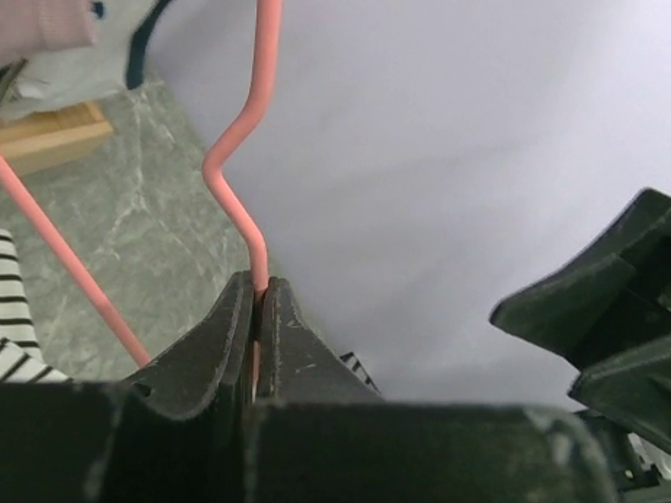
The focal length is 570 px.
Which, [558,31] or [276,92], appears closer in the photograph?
[558,31]

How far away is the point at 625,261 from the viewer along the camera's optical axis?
0.299 m

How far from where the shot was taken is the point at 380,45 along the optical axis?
722 mm

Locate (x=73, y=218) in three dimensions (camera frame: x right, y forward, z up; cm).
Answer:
(-27.2, 56.6, 3.4)

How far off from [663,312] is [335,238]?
55.6 centimetres

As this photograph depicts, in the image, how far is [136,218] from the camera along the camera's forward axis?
2.101 feet

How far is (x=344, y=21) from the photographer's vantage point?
2.384ft

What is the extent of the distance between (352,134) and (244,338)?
0.693 meters

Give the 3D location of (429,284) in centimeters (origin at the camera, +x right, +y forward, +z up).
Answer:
(12.8, 80.1, -4.5)

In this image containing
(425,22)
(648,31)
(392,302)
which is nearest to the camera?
(648,31)

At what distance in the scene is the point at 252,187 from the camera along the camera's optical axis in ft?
2.770

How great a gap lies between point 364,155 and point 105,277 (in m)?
0.379

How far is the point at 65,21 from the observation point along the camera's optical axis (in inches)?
10.34

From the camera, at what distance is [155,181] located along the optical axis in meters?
0.695

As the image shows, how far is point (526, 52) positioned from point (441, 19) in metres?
0.109

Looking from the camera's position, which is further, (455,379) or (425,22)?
(455,379)

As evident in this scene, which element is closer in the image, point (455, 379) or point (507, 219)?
point (507, 219)

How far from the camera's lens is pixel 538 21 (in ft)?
2.160

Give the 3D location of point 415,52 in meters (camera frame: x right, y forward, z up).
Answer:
(0.100, 0.711, 0.250)

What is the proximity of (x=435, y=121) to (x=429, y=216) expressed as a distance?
127 mm

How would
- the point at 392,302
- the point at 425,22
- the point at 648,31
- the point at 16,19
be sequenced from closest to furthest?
the point at 16,19 < the point at 648,31 < the point at 425,22 < the point at 392,302

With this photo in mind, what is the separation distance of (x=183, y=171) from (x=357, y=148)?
238 millimetres

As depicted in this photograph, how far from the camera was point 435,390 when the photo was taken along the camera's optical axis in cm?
85.0
